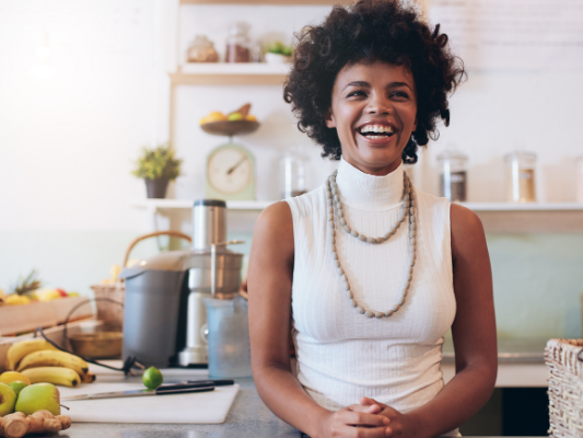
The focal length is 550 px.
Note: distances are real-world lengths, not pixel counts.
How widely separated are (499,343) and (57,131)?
1.82 m

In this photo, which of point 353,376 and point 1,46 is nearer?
point 353,376

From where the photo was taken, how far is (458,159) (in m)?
1.99

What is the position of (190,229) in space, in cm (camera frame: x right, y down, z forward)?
(-39, 4, 212)

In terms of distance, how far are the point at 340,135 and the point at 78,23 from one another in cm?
167

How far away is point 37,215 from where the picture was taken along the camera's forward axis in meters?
2.13

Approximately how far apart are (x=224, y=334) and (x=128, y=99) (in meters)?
1.29

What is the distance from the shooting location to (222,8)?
7.00 ft

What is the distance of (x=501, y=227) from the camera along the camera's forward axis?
2.12 m

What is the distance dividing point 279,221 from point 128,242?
53.5 inches

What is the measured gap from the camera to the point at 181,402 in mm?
984

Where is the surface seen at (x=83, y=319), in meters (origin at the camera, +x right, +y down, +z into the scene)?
(-0.71, 0.34, 1.86)

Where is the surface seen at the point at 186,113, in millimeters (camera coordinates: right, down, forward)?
(-405, -407, 2123)

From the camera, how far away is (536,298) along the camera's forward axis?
6.93ft

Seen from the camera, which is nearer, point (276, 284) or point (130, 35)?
point (276, 284)

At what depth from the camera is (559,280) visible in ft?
6.95

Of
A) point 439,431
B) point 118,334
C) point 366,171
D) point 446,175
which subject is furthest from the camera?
point 446,175

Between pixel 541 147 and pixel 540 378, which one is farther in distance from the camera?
pixel 541 147

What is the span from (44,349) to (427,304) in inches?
35.9

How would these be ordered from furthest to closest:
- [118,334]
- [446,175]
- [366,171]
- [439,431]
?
[446,175]
[118,334]
[366,171]
[439,431]

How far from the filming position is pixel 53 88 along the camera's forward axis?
7.09 feet

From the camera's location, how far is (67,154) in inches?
84.4

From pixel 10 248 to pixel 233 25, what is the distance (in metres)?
1.20
